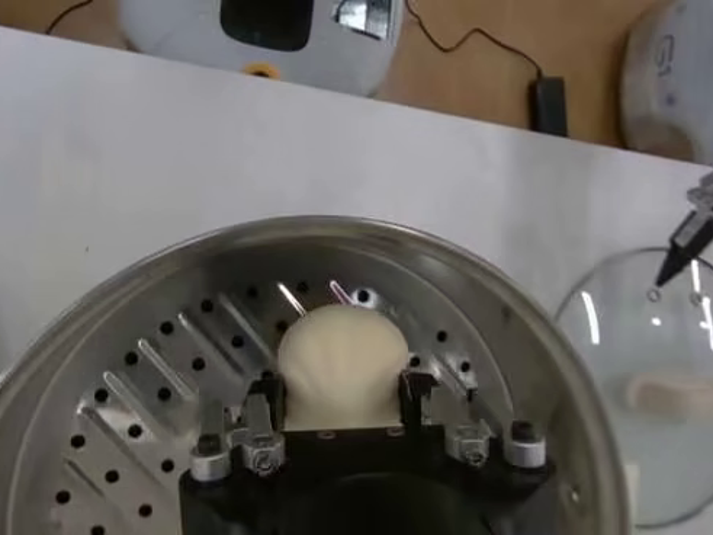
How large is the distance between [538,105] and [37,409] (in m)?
1.395

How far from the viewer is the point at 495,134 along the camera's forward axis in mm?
468

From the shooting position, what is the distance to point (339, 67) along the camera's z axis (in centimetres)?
95.3

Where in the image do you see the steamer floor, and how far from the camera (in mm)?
[163, 400], 239 mm

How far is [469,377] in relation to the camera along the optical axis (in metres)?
0.292

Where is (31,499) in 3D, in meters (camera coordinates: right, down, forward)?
(-0.158, 0.113, 0.217)

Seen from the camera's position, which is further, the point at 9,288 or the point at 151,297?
the point at 9,288

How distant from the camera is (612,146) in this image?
1464 mm

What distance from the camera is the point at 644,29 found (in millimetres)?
1413

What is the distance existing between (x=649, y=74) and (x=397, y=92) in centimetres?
72.6

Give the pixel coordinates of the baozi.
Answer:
[344,361]

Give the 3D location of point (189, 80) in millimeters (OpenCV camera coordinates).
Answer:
(-134, -149, 374)

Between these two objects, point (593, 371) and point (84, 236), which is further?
point (593, 371)

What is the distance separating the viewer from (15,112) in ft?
1.096

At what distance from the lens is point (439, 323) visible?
28.4cm

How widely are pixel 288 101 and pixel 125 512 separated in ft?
1.050

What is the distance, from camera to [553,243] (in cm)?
49.1

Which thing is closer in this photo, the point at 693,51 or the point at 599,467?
the point at 599,467

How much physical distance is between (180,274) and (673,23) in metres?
1.565
